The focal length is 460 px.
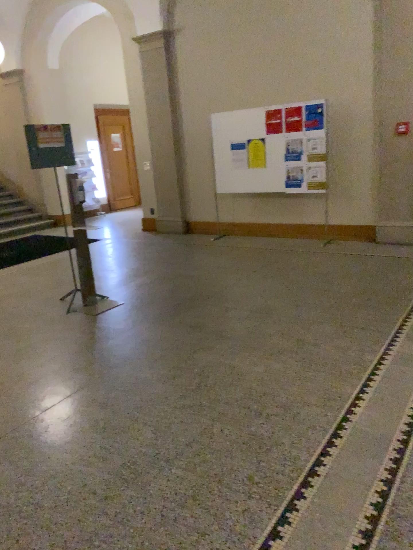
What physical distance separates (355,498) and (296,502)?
0.25m

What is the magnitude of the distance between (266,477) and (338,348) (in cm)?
144

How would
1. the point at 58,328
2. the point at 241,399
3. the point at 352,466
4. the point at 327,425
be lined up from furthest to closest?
1. the point at 58,328
2. the point at 241,399
3. the point at 327,425
4. the point at 352,466

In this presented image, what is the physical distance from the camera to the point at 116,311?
4492 millimetres

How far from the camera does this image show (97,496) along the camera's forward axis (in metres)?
2.09

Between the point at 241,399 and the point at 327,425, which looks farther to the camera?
the point at 241,399

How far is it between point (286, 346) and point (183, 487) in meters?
1.59

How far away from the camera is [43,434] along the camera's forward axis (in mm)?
2600

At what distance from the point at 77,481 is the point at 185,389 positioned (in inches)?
37.1

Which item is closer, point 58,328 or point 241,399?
point 241,399

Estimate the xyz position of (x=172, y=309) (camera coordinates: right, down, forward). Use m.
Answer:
(-0.32, 0.39, 4.43)

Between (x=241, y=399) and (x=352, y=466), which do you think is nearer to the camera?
(x=352, y=466)

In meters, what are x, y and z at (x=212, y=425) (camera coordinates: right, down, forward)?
(0.04, 0.87, 2.56)

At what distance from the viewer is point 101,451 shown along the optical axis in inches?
94.6

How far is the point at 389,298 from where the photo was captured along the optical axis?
4145 millimetres

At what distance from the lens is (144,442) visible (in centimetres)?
245

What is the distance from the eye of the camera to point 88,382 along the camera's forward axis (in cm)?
315

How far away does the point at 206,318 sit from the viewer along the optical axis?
4.14 m

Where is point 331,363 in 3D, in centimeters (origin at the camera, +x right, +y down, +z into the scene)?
(86, 64, 313)

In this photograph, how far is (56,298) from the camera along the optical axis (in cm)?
499

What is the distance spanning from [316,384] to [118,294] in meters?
2.70

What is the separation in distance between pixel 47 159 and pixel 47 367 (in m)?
2.09

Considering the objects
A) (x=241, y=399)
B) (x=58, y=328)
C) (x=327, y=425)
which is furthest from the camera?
(x=58, y=328)
